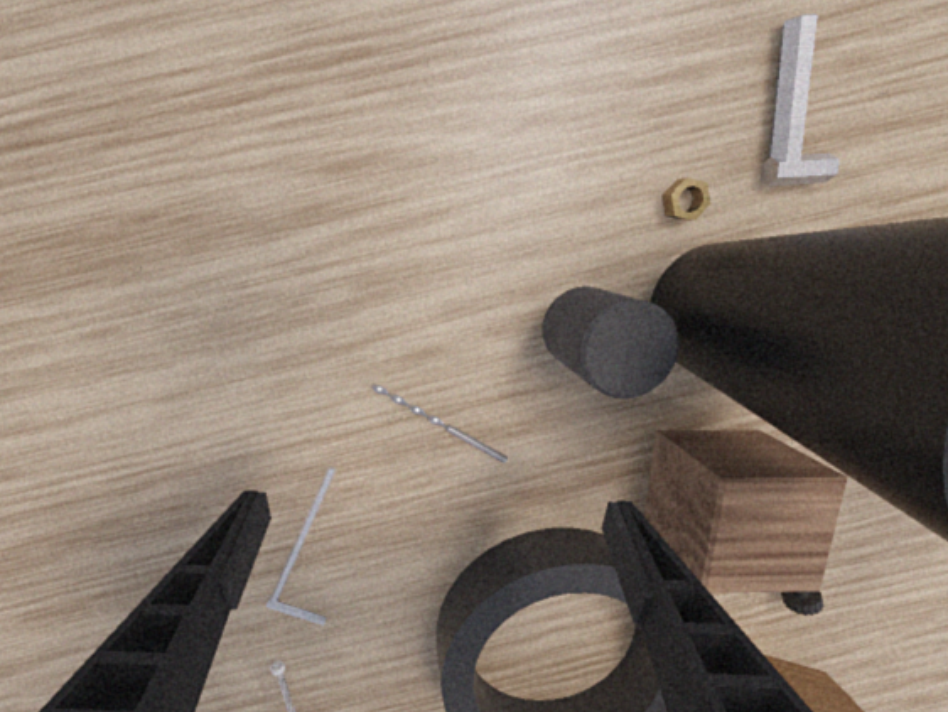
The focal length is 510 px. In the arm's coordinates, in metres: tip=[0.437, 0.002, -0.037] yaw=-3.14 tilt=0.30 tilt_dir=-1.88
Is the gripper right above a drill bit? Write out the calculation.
Drill bit: at (447, 427)
Where the gripper would land: (422, 430)
Offset right in the picture ≈ 0.009 m
Offset up in the picture ≈ 0.001 m
Picture right, in the arm's axes = (cos(yaw), sin(yaw)) = (cos(-3.14), sin(-3.14)) = (-1.000, -0.002)
Picture up, in the arm's axes = (-sin(yaw), cos(yaw)) = (0.002, -1.000)
Move = offset right × picture right + offset up × picture up = 0.009 × (-1.000, -0.002) + 0.001 × (0.002, -1.000) = (-0.009, -0.001) m
Goal = tip + move = (0.437, 0.002) + (-0.009, -0.001) = (0.428, 0.001) m
Length of the move = √((-0.009)² + (-0.001)²) = 0.009 m
Lined up (within 0.02 m)? 0.009 < 0.02, so yes
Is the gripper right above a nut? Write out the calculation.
Nut: at (697, 199)
Where the gripper would land: (422, 430)
Offset right in the picture ≈ 0.095 m
Offset up in the picture ≈ 0.086 m
Picture right, in the arm's axes = (cos(yaw), sin(yaw)) = (cos(-3.14), sin(-3.14)) = (-1.000, -0.002)
Picture up, in the arm's axes = (-sin(yaw), cos(yaw)) = (0.002, -1.000)
Move = offset right × picture right + offset up × picture up = 0.095 × (-1.000, -0.002) + 0.086 × (0.002, -1.000) = (-0.095, -0.086) m
Goal = tip + move = (0.437, 0.002) + (-0.095, -0.086) = (0.342, -0.084) m
Length of the move = √((-0.095)² + (-0.086)²) = 0.128 m
Lined up (within 0.02 m)? 0.128 ≥ 0.02, so no
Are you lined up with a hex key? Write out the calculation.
Hex key: at (296, 552)
Where the gripper would land: (422, 430)
Offset right in the picture ≈ -0.050 m
Offset up in the picture ≈ -0.051 m
Picture right, in the arm's axes = (cos(yaw), sin(yaw)) = (cos(-3.14), sin(-3.14)) = (-1.000, -0.002)
Picture up, in the arm's axes = (-sin(yaw), cos(yaw)) = (0.002, -1.000)
Move = offset right × picture right + offset up × picture up = -0.050 × (-1.000, -0.002) + (-0.051) × (0.002, -1.000) = (0.050, 0.051) m
Goal = tip + move = (0.437, 0.002) + (0.050, 0.051) = (0.487, 0.053) m
Length of the move = √(0.050² + 0.051²) = 0.071 m
Lined up (within 0.02 m)? 0.071 ≥ 0.02, so no
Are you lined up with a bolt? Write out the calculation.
Bolt: at (279, 672)
Where the gripper would land: (422, 430)
Offset right in the picture ≈ -0.059 m
Offset up in the picture ≈ -0.106 m
Picture right, in the arm's axes = (cos(yaw), sin(yaw)) = (cos(-3.14), sin(-3.14)) = (-1.000, -0.002)
Picture up, in the arm's axes = (-sin(yaw), cos(yaw)) = (0.002, -1.000)
Move = offset right × picture right + offset up × picture up = -0.059 × (-1.000, -0.002) + (-0.106) × (0.002, -1.000) = (0.059, 0.106) m
Goal = tip + move = (0.437, 0.002) + (0.059, 0.106) = (0.496, 0.108) m
Length of the move = √(0.059² + 0.106²) = 0.121 m
Lined up (within 0.02 m)? 0.121 ≥ 0.02, so no
